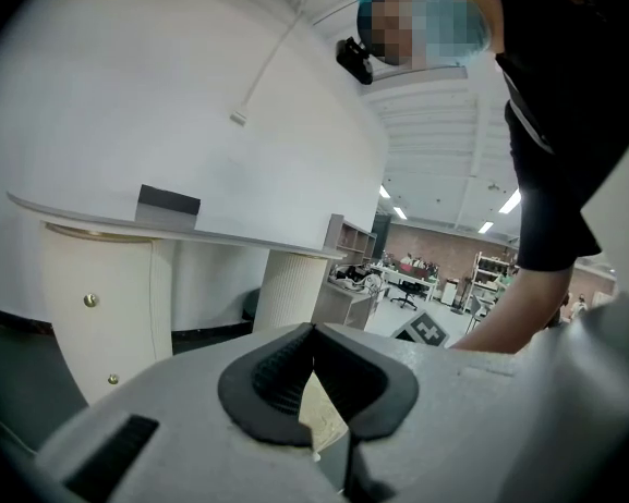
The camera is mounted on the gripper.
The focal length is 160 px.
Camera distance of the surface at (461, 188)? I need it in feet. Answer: 8.8 ft
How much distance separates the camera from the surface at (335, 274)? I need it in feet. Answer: 4.9 ft
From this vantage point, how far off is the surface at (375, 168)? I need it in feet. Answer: 6.4 ft
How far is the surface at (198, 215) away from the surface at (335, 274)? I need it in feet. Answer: 3.8 ft
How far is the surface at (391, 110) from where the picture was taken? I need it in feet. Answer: 5.3 ft
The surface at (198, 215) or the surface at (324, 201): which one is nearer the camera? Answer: the surface at (198, 215)
